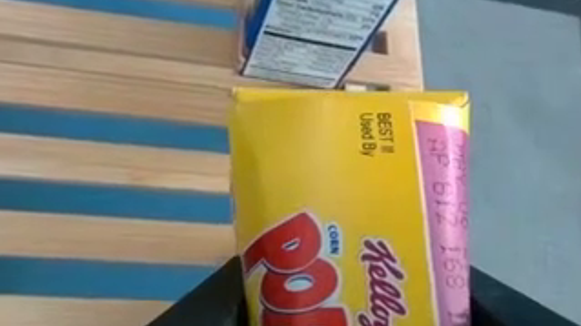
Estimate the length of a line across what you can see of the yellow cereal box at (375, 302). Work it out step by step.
Real span ≈ 3.2 cm
Opposite edges: (246, 304), (468, 302)
Span in the image = √((468 − 246)² + (304 − 302)²) = 222 px
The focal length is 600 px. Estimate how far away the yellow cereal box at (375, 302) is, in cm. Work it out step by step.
Depth = focal length × real span / span in the image = 600 × 3.2 / 222 = 8.6 cm
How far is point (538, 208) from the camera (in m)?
1.546
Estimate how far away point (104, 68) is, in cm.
22.1
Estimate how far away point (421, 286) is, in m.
0.085
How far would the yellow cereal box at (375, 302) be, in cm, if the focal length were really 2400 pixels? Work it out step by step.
Depth = focal length × real span / span in the image = 2400 × 3.2 / 222 = 34.6 cm
